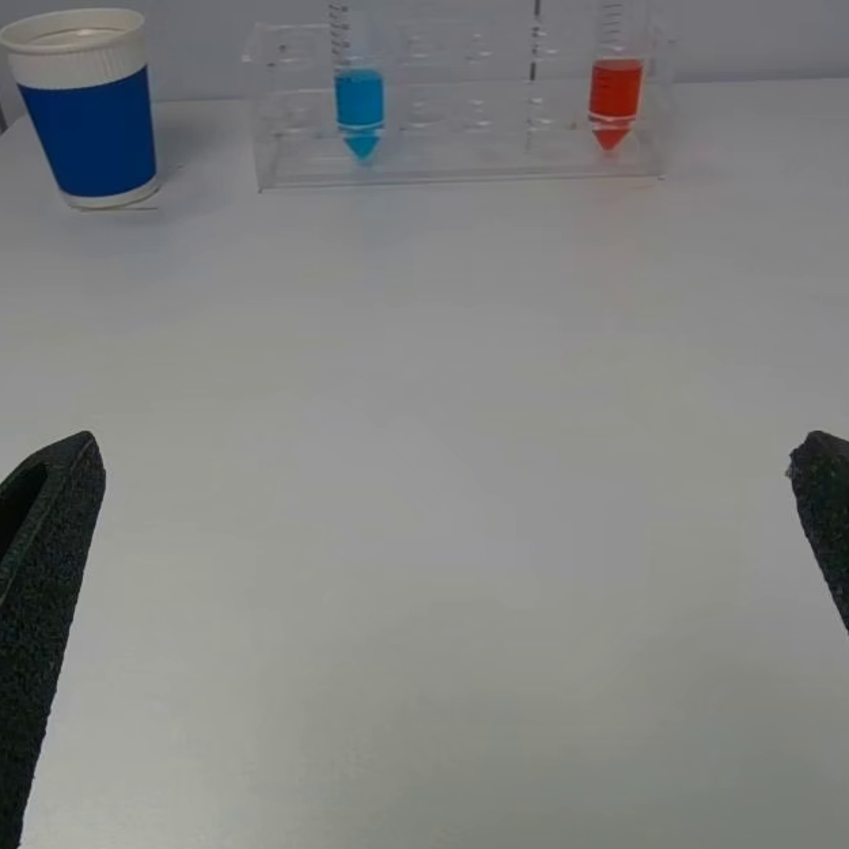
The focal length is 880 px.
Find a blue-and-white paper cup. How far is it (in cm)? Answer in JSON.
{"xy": [75, 49], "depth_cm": 45.4}
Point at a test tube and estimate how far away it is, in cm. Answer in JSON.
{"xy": [359, 90], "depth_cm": 50.4}
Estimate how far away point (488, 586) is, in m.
0.28
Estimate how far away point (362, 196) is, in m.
0.52
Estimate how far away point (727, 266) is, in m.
0.44
